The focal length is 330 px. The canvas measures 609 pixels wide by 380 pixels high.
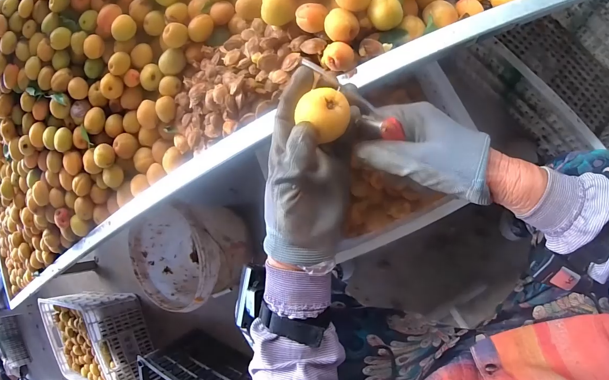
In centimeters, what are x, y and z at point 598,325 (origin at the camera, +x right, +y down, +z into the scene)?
(23.3, 12.6, 16.8)

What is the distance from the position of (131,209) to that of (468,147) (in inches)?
17.83

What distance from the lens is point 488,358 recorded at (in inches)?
9.34

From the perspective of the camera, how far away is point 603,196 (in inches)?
7.20

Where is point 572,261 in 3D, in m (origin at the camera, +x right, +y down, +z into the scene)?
(0.237, 0.074, 0.216)

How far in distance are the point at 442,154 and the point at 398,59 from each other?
14.0cm

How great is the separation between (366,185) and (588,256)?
0.499m

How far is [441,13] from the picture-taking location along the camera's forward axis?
0.298 meters

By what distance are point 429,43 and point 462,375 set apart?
1.093ft

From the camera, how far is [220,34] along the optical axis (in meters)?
0.426

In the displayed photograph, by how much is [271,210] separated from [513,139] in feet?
2.254

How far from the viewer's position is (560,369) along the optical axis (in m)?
0.183

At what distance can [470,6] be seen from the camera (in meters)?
0.298

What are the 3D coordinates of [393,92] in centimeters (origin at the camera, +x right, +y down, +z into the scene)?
(20.0, -22.4, 70.2)

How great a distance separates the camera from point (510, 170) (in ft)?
0.700

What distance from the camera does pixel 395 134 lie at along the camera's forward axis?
244 mm

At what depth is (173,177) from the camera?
421 millimetres
